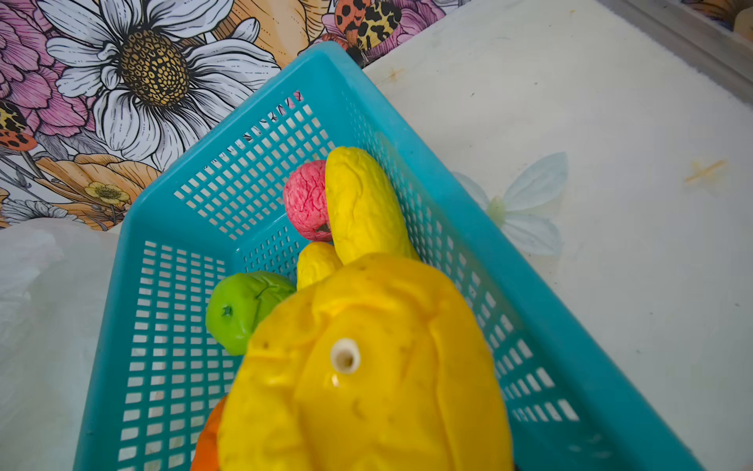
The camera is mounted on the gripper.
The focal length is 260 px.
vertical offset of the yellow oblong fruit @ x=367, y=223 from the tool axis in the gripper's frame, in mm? Shift 28 millimeters up.
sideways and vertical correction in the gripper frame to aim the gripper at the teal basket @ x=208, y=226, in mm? Move 190 millimeters to the left and 29 millimeters down.
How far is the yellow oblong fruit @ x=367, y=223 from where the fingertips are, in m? Something like 0.091 meters.
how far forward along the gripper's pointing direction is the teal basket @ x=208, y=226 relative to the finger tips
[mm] About 219 millimeters.
